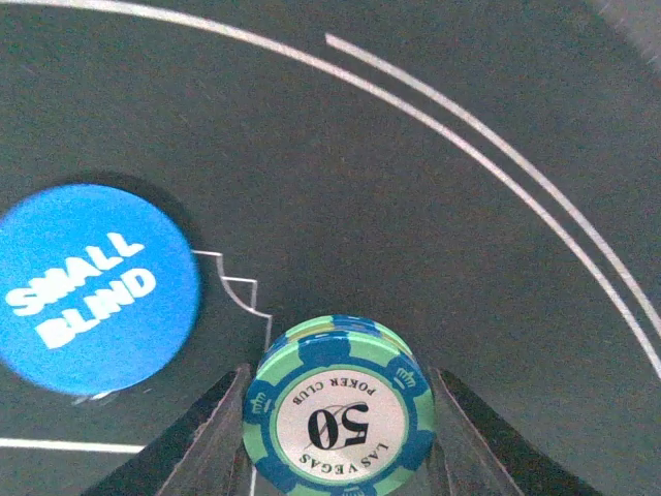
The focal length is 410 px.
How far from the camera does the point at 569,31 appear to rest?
107mm

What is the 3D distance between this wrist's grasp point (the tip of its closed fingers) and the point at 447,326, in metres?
0.034

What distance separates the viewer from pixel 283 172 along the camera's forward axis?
0.100m

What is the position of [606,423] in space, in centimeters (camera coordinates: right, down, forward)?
(7.9, 4.9, 11.3)

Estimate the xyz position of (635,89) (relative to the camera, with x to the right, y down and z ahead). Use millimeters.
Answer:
(85, -44, 110)

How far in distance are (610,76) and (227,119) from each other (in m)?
0.103

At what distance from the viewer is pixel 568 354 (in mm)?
111

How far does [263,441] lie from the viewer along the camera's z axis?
0.228 feet

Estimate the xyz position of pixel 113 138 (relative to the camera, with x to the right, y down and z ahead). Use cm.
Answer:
(-5.1, -2.6, 9.5)

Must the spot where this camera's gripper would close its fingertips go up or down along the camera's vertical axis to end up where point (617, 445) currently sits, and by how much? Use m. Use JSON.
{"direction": "down", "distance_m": 0.022}

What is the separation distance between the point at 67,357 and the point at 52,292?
0.050ft

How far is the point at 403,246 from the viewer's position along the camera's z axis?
0.104 metres

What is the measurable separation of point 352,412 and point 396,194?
0.176ft

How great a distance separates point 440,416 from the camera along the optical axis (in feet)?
0.229

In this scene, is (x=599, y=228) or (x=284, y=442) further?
(x=599, y=228)

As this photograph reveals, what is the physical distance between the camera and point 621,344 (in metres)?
0.113

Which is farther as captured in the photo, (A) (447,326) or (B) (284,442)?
(A) (447,326)

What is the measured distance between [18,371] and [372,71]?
4.35 inches

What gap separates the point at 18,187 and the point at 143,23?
4.9 cm

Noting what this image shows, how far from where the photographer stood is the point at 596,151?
10.9 cm

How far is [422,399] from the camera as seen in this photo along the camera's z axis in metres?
0.076

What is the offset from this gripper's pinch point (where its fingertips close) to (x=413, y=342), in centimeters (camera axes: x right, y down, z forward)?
(2.0, -0.9, 1.0)

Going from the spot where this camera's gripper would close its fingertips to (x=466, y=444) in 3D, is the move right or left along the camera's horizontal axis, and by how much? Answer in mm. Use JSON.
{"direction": "right", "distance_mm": 18}

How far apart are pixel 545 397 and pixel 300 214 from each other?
0.276 ft

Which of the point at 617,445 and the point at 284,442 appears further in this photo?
the point at 617,445
